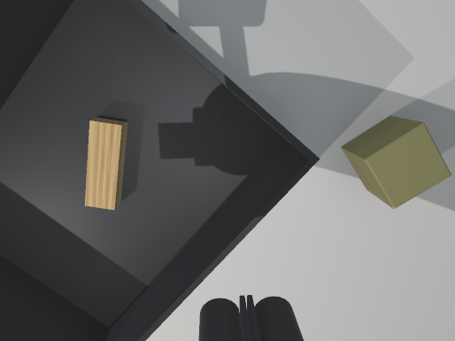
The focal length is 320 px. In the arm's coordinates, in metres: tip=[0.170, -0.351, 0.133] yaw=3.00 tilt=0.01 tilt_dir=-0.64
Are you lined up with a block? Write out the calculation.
Block: at (105, 163)
Going straight down, the gripper lands at: (226, 174)
Error right in the image ≈ -0.100 m
Error up in the image ≈ 0.018 m
Image right, in the arm's axes = (cos(yaw), sin(yaw)) = (cos(3.00), sin(3.00)) = (-0.990, 0.141)
Image up, in the arm's axes = (-sin(yaw), cos(yaw)) = (-0.141, -0.990)
Move = error right · image right + error up · image up = -0.100 · (-0.990, 0.141) + 0.018 · (-0.141, -0.990) = (0.096, -0.032) m
New position = tip + move = (0.170, -0.351) + (0.096, -0.032) = (0.266, -0.383) m
Distance to move = √(0.096² + (-0.032)²) = 0.101 m
Lined up (within 0.02 m)? 0.101 ≥ 0.02, so no
